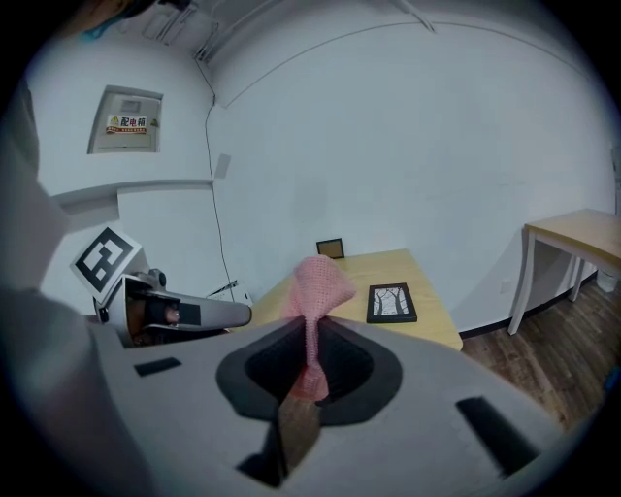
Can you see a pink cloth? Reply YES or NO.
YES
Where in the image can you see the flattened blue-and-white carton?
No flattened blue-and-white carton in view, so I can't say.
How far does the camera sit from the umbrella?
No umbrella in view, so I can't say.
